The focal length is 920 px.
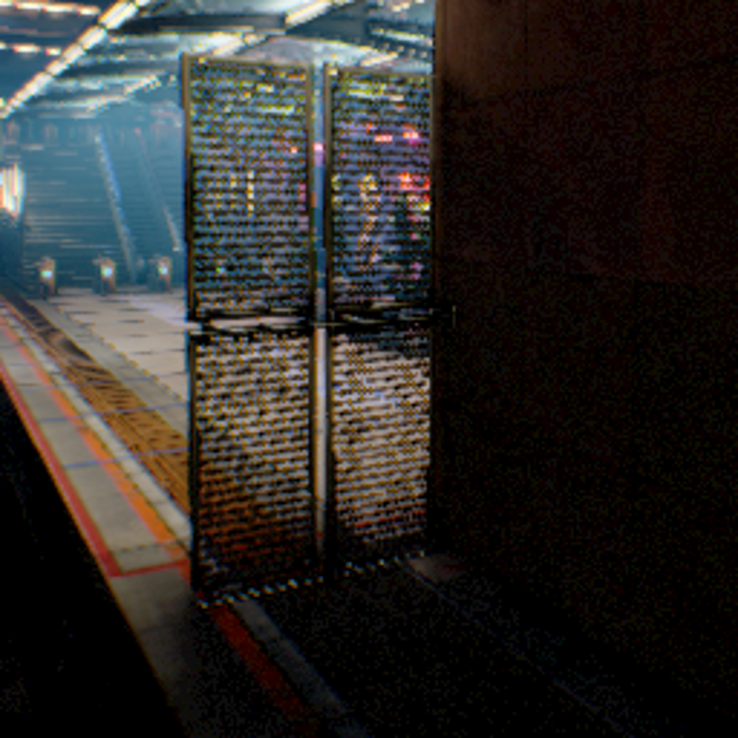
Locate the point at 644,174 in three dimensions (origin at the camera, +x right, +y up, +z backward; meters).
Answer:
(2.05, 1.45, -6.47)

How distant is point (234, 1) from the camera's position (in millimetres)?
45040

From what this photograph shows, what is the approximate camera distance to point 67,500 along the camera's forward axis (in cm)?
1206

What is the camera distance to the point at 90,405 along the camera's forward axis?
56.9ft

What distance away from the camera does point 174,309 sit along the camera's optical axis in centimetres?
3134

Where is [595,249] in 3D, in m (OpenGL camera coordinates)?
(1.83, 0.97, -7.09)

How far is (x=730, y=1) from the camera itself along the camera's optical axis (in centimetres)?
552

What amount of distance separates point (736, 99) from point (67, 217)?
41.2 meters

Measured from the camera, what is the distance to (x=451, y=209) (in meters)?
9.16

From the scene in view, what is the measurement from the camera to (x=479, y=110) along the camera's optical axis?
848 cm

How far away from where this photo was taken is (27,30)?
55016 mm

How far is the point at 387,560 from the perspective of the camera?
9.50 meters

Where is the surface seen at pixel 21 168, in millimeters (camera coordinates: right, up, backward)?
(-12761, 7830, -36972)
